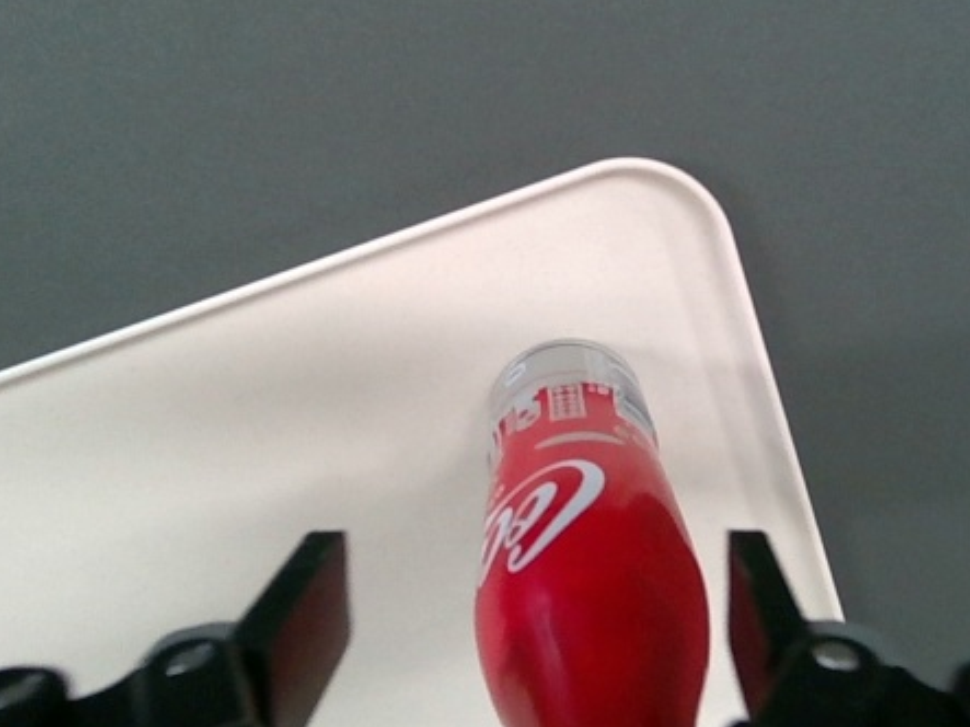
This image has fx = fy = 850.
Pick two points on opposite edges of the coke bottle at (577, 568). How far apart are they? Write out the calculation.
Physical size ≈ 4.1 cm
Opposite edges: (480, 568), (699, 568)
Apparent size = 699 − 480 = 219 px
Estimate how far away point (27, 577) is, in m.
0.281
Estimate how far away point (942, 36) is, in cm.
26.4
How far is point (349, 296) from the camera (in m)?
0.269
